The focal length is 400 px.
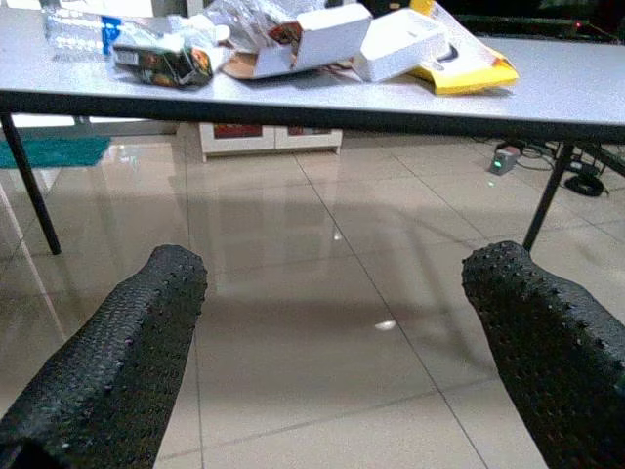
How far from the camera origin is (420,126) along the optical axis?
0.425 m

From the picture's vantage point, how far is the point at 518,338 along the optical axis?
0.080 m

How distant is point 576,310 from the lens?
68 millimetres

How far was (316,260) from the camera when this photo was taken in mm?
1220

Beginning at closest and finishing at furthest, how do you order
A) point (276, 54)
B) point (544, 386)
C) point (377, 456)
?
point (544, 386)
point (276, 54)
point (377, 456)

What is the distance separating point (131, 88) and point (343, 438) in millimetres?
715

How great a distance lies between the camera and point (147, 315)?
6.9 centimetres

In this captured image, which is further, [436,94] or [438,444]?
[438,444]

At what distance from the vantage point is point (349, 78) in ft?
1.598

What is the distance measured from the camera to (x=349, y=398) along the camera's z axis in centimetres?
83.7

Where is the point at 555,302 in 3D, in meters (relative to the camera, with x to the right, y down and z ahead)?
(0.045, 0.014, 0.072)

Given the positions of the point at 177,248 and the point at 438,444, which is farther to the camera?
the point at 438,444

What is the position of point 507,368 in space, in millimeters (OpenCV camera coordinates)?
(43, 31, 84)

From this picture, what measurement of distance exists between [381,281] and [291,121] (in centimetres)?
81.1

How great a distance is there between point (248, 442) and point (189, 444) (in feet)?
0.367

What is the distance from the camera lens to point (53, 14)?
1.526 ft

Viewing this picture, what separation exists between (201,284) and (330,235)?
1.228 m

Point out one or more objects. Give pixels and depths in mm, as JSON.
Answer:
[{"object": "yellow packet", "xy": [470, 68], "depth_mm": 482}]
